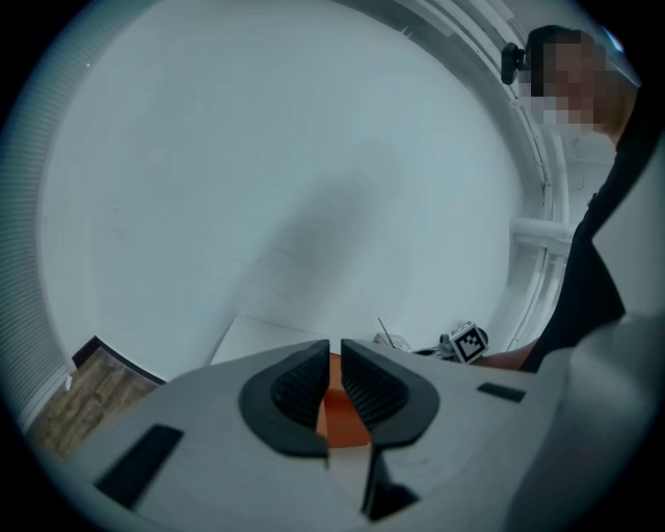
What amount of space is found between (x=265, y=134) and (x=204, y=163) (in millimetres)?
230

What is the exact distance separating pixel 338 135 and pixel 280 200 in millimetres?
315

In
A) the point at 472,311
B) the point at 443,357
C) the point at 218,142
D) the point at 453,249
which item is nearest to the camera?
the point at 443,357

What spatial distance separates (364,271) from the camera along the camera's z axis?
625 millimetres

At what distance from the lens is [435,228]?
2.167ft

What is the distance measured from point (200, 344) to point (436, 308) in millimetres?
1231

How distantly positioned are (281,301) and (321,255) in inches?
9.33

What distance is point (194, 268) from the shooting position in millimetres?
463

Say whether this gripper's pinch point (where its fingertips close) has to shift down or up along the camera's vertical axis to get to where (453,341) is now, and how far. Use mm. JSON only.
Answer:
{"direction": "down", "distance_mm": 100}

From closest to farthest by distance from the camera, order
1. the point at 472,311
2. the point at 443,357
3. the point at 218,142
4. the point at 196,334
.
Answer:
the point at 443,357
the point at 218,142
the point at 196,334
the point at 472,311

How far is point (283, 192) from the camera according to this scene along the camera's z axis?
0.48 metres

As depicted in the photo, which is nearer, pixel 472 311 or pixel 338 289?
pixel 338 289

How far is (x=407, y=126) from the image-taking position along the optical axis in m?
0.51

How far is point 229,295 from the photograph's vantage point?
52.0cm

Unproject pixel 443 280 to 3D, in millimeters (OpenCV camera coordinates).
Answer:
(603, 86, 756)

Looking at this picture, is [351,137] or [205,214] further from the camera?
[351,137]

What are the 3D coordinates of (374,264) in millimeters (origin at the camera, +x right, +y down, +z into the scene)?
(169, 0, 627)

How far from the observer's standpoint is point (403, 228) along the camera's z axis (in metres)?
0.62

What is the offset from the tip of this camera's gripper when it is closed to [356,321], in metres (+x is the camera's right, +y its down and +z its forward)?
(0.100, 0.206, 0.570)

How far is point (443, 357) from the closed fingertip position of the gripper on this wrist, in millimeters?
302

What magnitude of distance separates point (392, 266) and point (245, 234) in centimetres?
58.4

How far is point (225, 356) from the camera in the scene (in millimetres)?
346

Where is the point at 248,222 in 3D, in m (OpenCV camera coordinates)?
(-0.282, -0.139, 0.479)

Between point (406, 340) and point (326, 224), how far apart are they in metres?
0.78

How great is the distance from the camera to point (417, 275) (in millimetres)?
698

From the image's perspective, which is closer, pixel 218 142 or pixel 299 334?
pixel 218 142

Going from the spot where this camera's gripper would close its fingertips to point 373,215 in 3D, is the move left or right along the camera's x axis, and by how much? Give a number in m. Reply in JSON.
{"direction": "right", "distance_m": 0.146}
